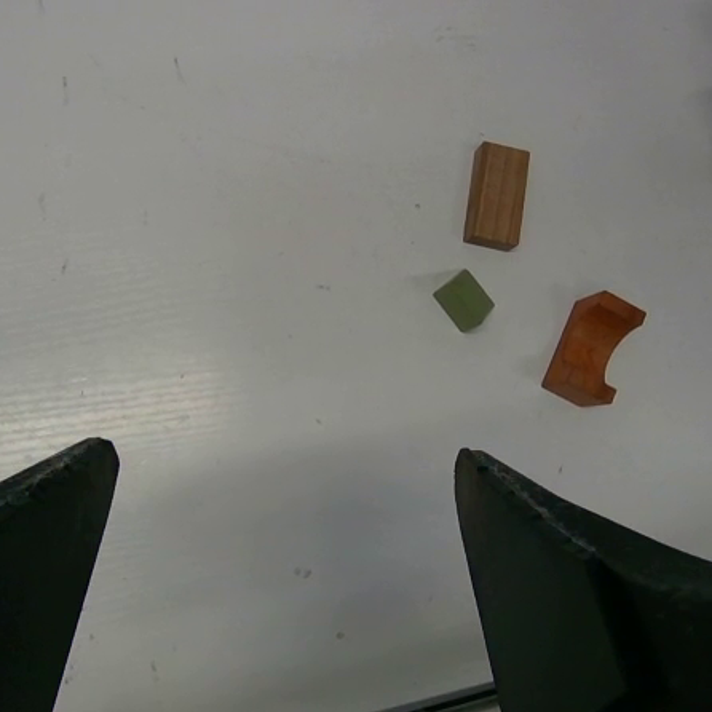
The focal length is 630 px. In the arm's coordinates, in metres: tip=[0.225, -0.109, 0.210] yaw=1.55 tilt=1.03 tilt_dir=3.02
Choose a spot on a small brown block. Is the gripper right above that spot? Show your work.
Small brown block: pixel (495, 184)
Spot straight below the gripper: (235, 468)
Offset right in the image ≈ 0.148 m
Offset up in the image ≈ 0.167 m
Image right, in the arm's axes = (cos(yaw), sin(yaw)) = (cos(1.55), sin(1.55)) = (0.021, 1.000)
Image up, in the arm's axes = (-sin(yaw), cos(yaw)) = (-1.000, 0.021)
Move = offset right * image right + offset up * image up = 0.148 * (0.021, 1.000) + 0.167 * (-1.000, 0.021) = (-0.164, 0.152) m
New position = tip + move = (0.225, -0.109) + (-0.164, 0.152) = (0.061, 0.043) m
Length of the move = sqrt((-0.164)^2 + 0.152^2) = 0.224 m
Lined up (within 0.02 m)? 0.224 >= 0.02, so no
